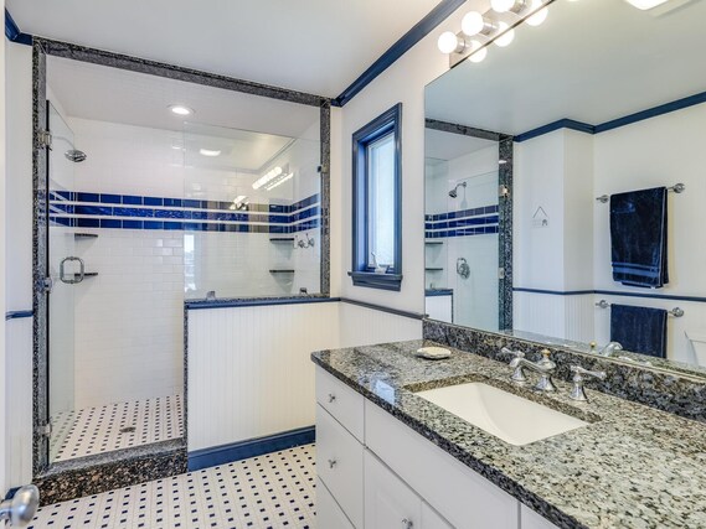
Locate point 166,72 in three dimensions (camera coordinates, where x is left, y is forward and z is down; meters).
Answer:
(1.09, 2.39, -1.13)

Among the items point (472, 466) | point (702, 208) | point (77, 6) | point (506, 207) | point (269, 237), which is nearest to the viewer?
point (472, 466)

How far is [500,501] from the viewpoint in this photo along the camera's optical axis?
726mm

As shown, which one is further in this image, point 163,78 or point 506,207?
point 163,78

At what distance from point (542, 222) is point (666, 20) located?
25.2 inches

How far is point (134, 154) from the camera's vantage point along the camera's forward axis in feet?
11.2

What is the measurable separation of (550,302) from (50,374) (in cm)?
260

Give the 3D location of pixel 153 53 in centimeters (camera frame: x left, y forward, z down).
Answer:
(110, 225, -116)

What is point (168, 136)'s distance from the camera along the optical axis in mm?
3481

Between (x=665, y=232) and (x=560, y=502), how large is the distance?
2.63 ft

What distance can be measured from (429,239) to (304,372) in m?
1.36

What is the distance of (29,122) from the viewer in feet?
6.91

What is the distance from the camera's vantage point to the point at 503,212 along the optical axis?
157cm

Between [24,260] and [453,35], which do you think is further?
[24,260]

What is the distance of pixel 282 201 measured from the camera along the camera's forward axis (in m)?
3.02

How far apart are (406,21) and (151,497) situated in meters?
2.73

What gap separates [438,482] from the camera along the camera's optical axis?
2.94 feet

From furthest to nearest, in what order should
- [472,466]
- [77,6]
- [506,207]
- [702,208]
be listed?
[77,6], [506,207], [702,208], [472,466]

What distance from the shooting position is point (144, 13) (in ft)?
6.14

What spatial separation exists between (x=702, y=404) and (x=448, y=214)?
3.80 ft

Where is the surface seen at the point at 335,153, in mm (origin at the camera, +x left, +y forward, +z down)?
(120, 2858, -800)

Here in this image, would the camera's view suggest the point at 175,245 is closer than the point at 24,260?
No

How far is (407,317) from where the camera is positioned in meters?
2.06
